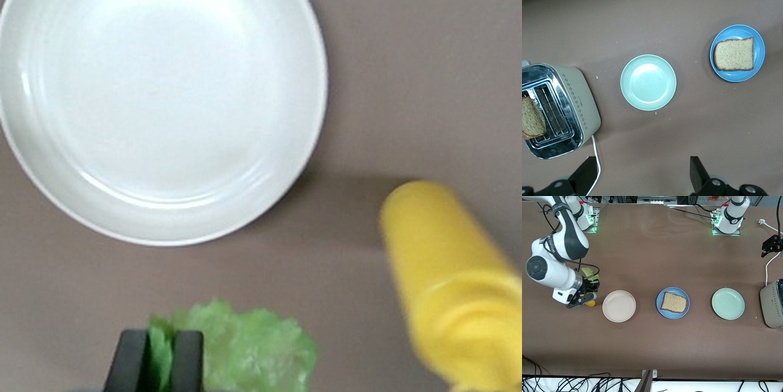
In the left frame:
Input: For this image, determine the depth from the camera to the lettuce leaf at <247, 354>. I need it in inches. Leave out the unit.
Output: 6.2
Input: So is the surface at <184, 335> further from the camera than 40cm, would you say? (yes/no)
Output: no
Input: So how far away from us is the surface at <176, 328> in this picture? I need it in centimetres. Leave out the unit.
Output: 15.8
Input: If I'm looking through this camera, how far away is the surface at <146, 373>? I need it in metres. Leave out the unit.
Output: 0.146
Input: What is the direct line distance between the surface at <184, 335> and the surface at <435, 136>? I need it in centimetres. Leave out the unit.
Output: 24.6
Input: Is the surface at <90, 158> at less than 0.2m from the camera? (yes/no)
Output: no
